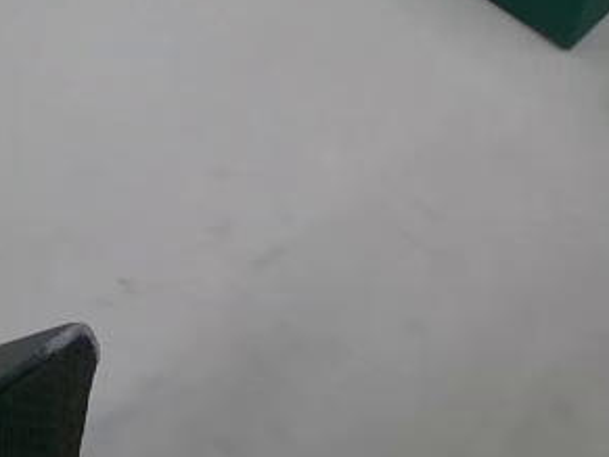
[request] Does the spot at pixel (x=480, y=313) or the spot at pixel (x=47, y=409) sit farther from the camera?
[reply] spot at pixel (x=480, y=313)
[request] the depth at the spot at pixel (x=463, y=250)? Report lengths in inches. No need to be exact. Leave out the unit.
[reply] 7
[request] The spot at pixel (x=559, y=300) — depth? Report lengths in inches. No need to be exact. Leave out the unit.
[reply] 7
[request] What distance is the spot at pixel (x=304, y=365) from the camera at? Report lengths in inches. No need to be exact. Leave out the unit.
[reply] 7
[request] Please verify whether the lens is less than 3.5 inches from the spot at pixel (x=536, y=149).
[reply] no
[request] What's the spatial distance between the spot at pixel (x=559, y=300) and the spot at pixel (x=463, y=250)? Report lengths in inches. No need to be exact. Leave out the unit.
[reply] 1
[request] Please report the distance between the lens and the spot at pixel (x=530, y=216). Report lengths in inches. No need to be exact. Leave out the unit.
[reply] 7
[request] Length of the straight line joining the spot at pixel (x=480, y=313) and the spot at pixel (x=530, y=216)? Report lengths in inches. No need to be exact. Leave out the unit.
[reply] 1
